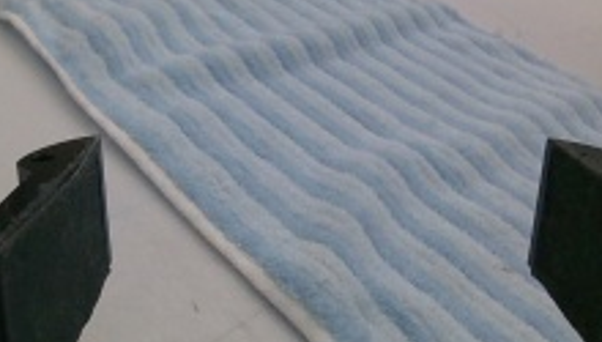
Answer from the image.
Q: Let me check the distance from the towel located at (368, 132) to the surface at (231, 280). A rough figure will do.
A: ~11 cm
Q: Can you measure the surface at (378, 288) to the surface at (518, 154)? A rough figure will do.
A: ~12 cm
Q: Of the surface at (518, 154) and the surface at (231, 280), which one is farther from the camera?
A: the surface at (518, 154)
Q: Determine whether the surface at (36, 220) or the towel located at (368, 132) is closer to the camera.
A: the surface at (36, 220)
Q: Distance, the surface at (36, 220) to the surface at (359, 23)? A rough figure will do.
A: ~30 cm
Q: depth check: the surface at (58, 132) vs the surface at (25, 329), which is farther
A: the surface at (58, 132)
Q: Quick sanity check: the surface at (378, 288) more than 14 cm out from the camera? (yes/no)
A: yes
